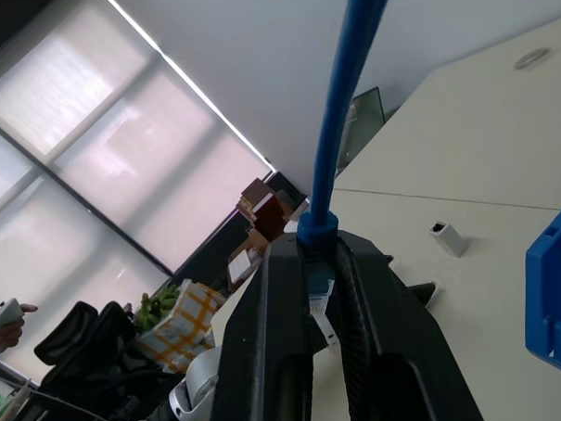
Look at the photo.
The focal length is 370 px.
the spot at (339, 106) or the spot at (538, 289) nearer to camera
That's the spot at (339, 106).
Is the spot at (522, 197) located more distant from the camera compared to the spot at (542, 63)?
No
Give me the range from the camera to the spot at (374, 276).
About 73 millimeters from the camera.
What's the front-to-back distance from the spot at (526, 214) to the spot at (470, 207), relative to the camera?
68 millimeters behind.
